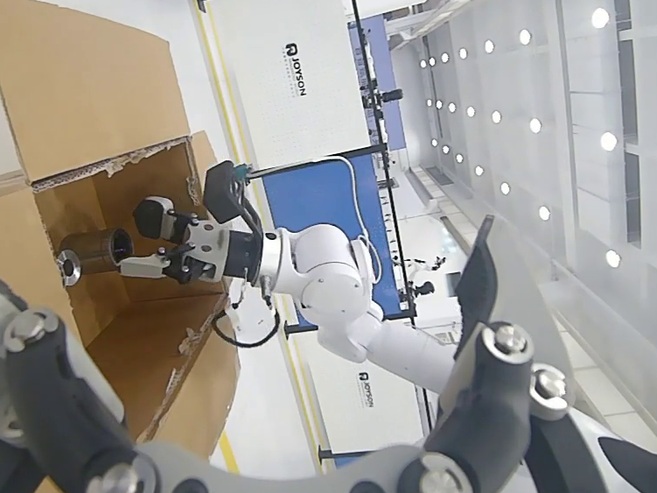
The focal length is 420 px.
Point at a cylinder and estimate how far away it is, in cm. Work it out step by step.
Position in the image: (98, 250)
Opposite edges: (88, 232), (101, 272)
Span in pixels = √((101 − 88)² + (272 − 232)²) = 42 px
Real span ≈ 5.1 cm
Distance = focal length × real span / span in pixels = 420 × 5.1 / 42 = 51.0 cm
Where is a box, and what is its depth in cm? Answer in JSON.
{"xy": [90, 93], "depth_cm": 33.0}
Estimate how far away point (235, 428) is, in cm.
251.4
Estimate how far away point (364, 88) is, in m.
3.12
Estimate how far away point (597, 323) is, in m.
5.34
